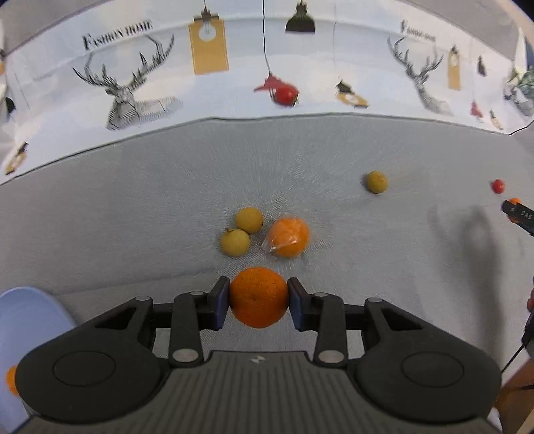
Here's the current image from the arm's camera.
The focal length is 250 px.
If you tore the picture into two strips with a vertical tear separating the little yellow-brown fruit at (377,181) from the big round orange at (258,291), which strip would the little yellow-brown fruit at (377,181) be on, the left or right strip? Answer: right
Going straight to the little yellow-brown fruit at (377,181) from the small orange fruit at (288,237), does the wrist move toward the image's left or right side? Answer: right
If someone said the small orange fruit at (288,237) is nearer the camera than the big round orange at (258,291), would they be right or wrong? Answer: wrong
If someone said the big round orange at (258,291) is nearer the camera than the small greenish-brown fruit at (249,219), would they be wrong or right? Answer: right
